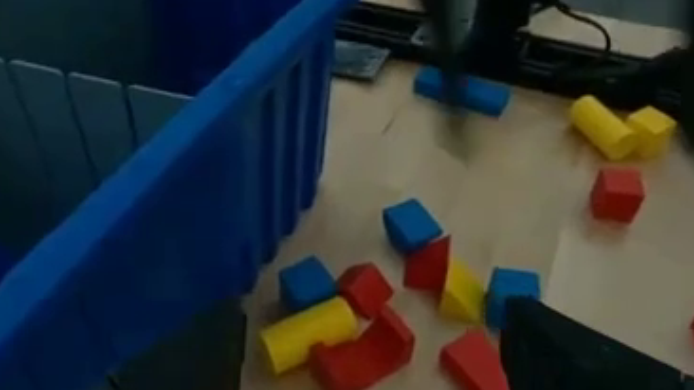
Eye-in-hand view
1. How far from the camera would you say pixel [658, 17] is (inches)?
around 89.9 in
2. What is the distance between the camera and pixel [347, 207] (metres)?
around 0.510 m
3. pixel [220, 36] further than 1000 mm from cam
no
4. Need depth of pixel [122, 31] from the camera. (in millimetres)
around 491 mm
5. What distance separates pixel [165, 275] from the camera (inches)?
around 11.9 in
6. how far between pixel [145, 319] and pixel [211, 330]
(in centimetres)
around 22.9 cm
